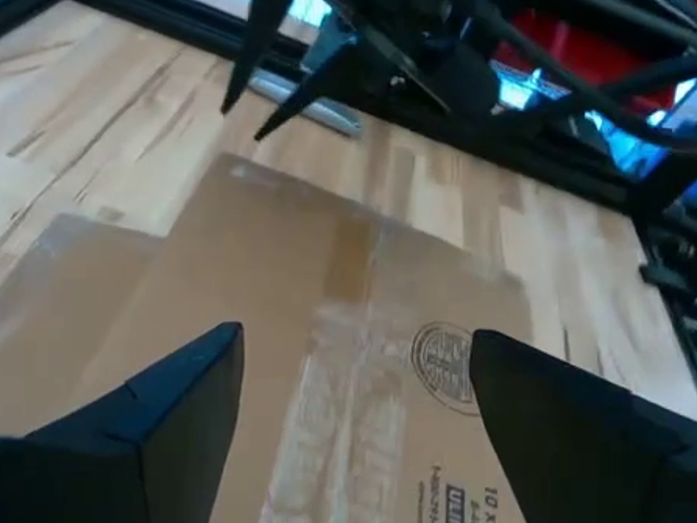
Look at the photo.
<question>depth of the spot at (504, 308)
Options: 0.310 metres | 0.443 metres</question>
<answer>0.310 metres</answer>
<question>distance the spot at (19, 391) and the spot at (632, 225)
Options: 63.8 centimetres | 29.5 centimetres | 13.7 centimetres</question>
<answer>63.8 centimetres</answer>
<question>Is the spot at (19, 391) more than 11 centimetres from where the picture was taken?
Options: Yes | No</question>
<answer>Yes</answer>
